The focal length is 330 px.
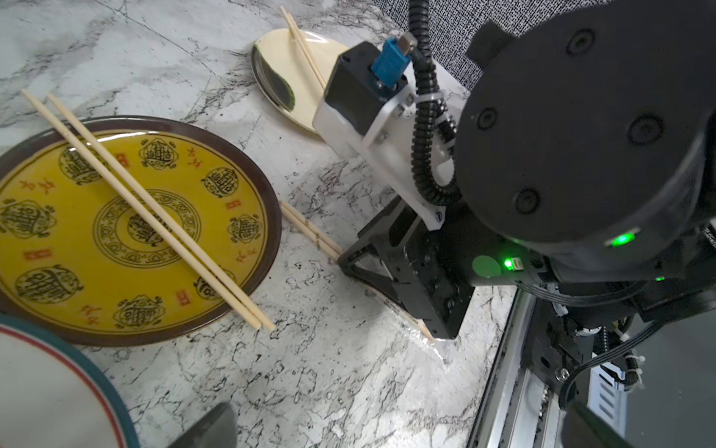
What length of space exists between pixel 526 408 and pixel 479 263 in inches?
6.75

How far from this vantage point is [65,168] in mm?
215

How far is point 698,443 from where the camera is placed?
30.6 centimetres

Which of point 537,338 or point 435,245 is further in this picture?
point 537,338

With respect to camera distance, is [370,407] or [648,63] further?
[370,407]

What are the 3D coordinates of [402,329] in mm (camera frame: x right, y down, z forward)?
(36, 77, 248)

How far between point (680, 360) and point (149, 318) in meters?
0.560

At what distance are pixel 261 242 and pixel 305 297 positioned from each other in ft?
0.153

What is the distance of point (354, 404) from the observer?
20.8 cm

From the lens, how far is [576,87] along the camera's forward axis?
0.068 metres

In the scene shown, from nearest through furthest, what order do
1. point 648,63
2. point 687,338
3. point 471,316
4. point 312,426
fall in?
point 648,63 < point 312,426 < point 471,316 < point 687,338

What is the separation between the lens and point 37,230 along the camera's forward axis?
0.640 feet

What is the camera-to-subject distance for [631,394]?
1.002 feet

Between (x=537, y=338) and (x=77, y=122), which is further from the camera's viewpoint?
(x=537, y=338)

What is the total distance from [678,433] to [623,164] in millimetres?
430

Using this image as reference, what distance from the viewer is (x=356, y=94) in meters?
0.146

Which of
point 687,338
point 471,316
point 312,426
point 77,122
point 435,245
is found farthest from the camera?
point 687,338

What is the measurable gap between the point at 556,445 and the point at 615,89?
0.077 m

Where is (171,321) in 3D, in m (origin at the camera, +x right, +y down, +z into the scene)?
(-0.101, 0.050, 0.190)

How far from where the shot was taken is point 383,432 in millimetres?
206

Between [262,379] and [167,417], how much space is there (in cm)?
4.7

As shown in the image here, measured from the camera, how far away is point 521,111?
75mm

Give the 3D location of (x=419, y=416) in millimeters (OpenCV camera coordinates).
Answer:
(43, 125, 219)
